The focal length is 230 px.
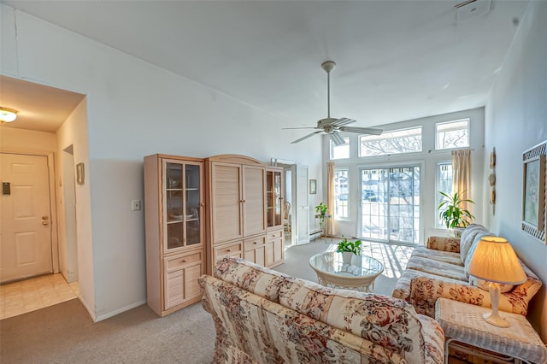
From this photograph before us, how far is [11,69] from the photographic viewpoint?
205cm

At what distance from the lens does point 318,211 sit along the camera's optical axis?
249 inches

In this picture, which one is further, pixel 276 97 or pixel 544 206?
pixel 276 97

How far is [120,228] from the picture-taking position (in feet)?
8.83

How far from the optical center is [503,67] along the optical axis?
9.82 ft

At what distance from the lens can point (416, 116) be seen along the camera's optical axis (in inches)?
205

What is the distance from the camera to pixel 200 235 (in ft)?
9.87

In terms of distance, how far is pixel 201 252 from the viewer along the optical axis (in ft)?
9.84

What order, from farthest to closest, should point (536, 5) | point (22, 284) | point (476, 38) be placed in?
point (22, 284) → point (476, 38) → point (536, 5)

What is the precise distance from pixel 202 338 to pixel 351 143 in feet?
18.2

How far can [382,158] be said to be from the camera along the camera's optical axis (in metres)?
5.80

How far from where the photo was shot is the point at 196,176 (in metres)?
3.01

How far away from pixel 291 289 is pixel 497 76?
13.9 ft

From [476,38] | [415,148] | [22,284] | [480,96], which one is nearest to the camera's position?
[476,38]

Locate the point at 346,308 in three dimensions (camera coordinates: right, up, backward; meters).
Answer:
(0.33, -0.58, -1.06)

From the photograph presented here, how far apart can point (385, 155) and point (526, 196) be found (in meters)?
3.98

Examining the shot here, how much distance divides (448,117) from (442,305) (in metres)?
4.66

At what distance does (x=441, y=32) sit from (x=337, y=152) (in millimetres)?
4261

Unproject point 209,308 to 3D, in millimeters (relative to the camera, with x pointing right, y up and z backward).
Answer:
(-447, -884, -1634)

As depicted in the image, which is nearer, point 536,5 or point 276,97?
point 536,5

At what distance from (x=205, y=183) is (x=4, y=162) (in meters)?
3.20

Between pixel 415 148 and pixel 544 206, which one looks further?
pixel 415 148

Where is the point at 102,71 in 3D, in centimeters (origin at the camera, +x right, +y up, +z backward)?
(-189, 122, -257)
